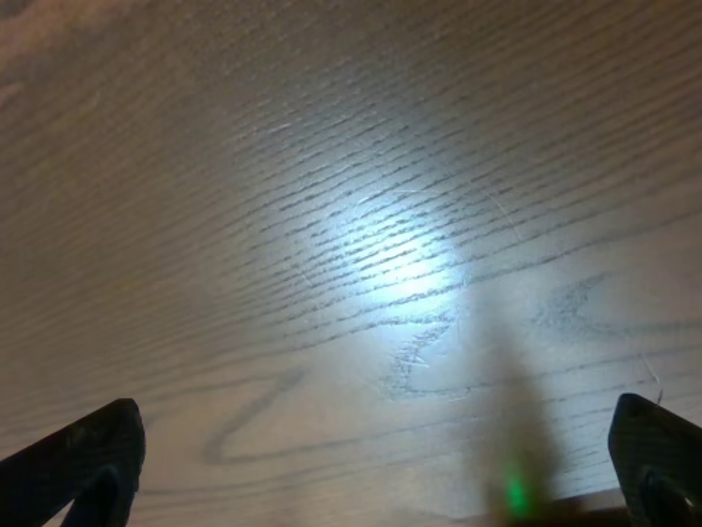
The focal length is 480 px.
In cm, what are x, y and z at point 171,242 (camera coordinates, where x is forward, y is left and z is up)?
(22.8, 8.4, 1.0)

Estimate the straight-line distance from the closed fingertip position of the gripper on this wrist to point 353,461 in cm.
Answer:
22.6

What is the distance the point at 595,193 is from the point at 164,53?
180 mm

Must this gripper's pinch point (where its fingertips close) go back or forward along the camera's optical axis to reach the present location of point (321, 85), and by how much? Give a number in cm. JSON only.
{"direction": "forward", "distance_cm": 8.7}

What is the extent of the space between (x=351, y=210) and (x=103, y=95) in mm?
110

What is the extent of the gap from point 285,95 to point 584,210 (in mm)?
131

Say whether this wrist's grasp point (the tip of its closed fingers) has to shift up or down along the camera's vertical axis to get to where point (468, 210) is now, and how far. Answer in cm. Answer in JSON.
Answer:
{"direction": "up", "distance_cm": 5.7}

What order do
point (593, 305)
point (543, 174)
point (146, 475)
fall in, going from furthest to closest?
point (146, 475) > point (593, 305) > point (543, 174)

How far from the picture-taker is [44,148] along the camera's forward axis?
0.21 meters

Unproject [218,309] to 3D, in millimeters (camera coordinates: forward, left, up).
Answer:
(247, 67, -24)

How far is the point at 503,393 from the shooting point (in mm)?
255

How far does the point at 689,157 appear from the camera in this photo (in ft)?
0.58

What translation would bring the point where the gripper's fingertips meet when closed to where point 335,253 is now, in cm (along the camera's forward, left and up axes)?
(12.6, 1.1, 3.9)

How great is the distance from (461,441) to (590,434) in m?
0.07

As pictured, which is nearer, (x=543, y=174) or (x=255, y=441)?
(x=543, y=174)

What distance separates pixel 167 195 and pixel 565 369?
21.3 centimetres

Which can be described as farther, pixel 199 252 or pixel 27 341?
pixel 27 341

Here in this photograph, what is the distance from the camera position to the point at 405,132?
0.615ft

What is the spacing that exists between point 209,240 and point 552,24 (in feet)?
0.55

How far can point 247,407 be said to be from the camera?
28.5cm

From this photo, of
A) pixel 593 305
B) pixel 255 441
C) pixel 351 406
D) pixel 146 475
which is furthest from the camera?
pixel 146 475

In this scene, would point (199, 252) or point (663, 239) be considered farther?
point (199, 252)

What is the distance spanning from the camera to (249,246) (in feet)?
0.74

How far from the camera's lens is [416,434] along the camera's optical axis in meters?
0.28

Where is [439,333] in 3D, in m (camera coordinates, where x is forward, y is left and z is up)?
(0.239, -0.045, -0.035)

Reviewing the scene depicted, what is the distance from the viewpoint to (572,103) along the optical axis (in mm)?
174

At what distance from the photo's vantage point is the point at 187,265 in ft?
0.77
